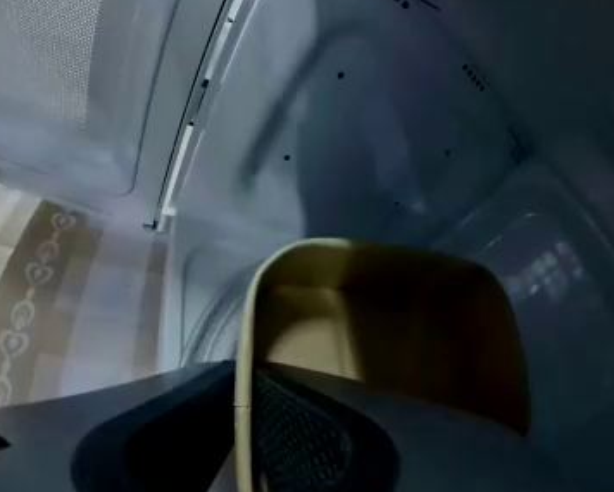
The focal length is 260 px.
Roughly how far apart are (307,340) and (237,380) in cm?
4.7

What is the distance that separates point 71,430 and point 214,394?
0.053 metres

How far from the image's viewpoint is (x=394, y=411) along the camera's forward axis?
0.255ft

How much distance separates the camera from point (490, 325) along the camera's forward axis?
0.503 ft

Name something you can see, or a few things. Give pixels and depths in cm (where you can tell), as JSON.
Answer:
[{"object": "microwave", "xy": [533, 47]}, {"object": "food container", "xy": [395, 332], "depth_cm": 14.8}]

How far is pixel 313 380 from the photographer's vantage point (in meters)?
0.096

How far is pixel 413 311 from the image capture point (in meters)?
0.153

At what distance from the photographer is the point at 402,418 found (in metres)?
0.074

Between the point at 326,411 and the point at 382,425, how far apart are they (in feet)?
0.056

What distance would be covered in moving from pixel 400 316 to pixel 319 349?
0.052m

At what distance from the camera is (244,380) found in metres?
0.096

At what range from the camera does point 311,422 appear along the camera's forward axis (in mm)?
74

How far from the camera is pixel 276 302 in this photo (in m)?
0.133

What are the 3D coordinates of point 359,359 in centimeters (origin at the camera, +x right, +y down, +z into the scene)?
(3.0, 6.2, 13.9)

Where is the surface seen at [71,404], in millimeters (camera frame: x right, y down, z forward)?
(-67, 50, 52)
